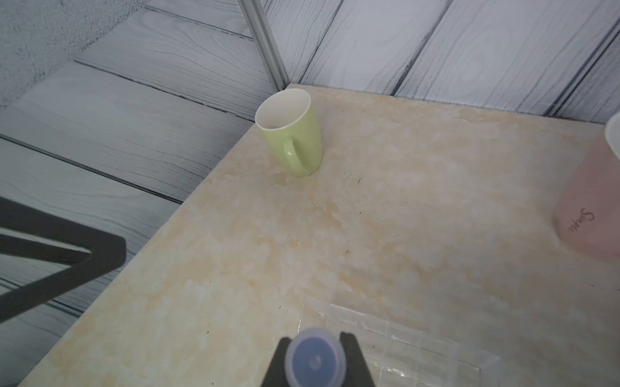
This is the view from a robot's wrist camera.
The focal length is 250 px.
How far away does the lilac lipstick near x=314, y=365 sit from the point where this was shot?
7.2 cm
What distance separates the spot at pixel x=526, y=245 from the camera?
25.1 cm
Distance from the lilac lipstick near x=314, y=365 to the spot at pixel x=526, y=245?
28.2 cm
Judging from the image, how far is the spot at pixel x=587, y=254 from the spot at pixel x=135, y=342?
51.5 cm
